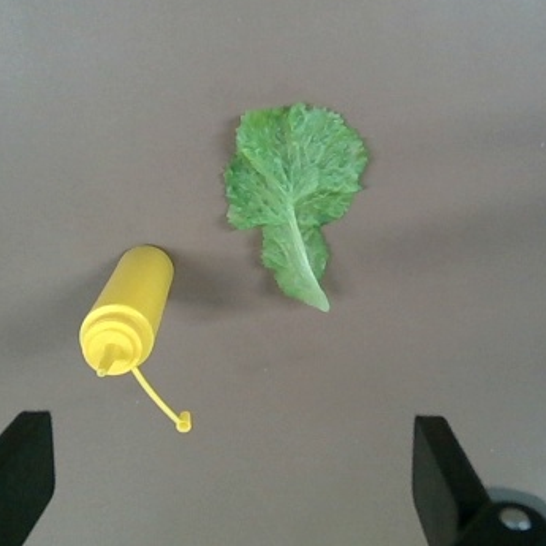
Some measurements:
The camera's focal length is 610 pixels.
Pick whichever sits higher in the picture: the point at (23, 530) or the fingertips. The fingertips
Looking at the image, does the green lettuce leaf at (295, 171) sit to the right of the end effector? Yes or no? Yes
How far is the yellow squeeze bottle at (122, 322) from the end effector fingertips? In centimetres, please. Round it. 24 centimetres
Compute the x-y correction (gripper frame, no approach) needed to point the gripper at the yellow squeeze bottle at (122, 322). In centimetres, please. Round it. 9 centimetres left, 4 centimetres down
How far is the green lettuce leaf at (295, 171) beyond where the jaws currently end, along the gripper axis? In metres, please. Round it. 0.34 metres
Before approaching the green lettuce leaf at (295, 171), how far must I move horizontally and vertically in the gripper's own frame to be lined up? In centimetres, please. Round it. 3 centimetres right, 5 centimetres up
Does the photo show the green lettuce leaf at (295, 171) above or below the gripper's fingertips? Above
